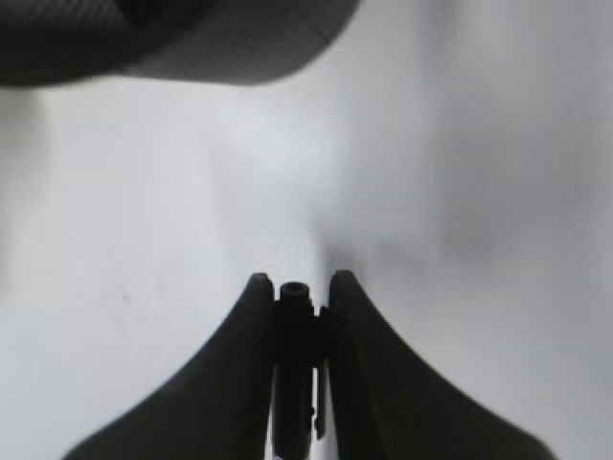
The surface at (x=155, y=285) — depth, in mm? No need to be exact. Say it as you would aloud.
one hundred fifty-eight millimetres

What distance separates the surface at (x=109, y=155) from the camera, in mm? No need to be exact. Say it as you would aloud.
one hundred forty-five millimetres

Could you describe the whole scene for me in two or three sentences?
Two dark gripper fingers reach up from the bottom of the view, with a slim black pen between them. A black mesh container is partly visible at the top left. Behind them is a plain, pale surface with soft grey shadows.

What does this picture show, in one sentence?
A gripper with a black pen between its fingers is seen over a pale surface, with part of a black mesh holder at the top left.

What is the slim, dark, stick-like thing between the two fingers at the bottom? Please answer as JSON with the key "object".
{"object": "black pen"}

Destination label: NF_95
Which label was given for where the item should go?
NF_95

How far is the black pen at (x=294, y=326) from me, looking through this camera, in mm? No need to be exact. Say it as you would aloud.
one hundred ten millimetres

